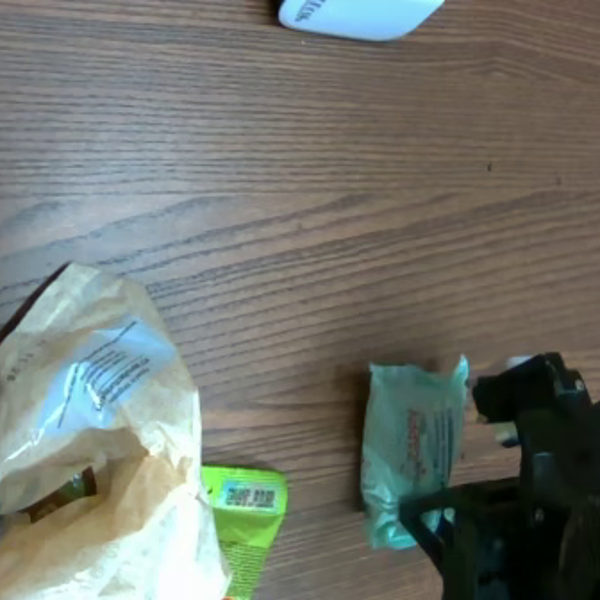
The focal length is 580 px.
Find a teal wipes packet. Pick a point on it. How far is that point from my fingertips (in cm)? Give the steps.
Where the fingertips would meet: pixel (241, 528), depth ≈ 9.5 cm
Teal wipes packet: pixel (416, 400), depth ≈ 35.5 cm
Forward = object depth − fingertip depth = 35.5 − 9.5 = 26.0 cm
Right of the fingertips ≈ 10.5 cm
Down from the fingertips ≈ 1.4 cm
Straight-line distance = √(forward² + right² + down²) = √(26.0² + 10.5² + 1.4²) = 28.1 cm
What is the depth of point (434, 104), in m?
0.378
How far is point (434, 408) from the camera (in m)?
0.353
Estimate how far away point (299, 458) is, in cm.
35.8
